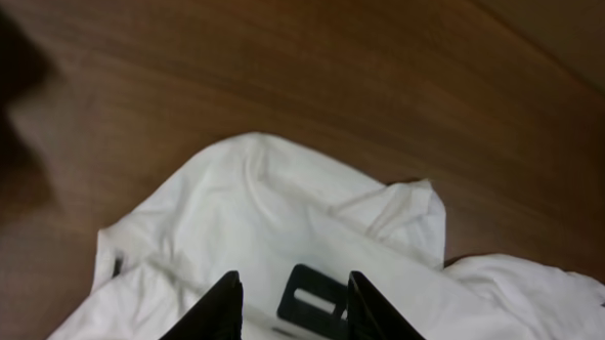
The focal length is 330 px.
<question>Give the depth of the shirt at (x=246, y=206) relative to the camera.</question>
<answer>Roughly 26.9 centimeters.</answer>
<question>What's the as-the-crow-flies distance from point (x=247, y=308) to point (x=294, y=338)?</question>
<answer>It's about 5.0 centimeters.</answer>
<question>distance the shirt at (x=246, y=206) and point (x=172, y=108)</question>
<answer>Somewhere around 9.5 centimeters.</answer>
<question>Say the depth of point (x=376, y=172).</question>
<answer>It's about 32.7 centimeters away.</answer>
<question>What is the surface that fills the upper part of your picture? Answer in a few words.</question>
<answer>brown wooden surface</answer>
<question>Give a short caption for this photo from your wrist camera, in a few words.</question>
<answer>Crumpled white cloth on brown wood</answer>
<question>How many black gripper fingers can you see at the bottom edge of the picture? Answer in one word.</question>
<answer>Two</answer>
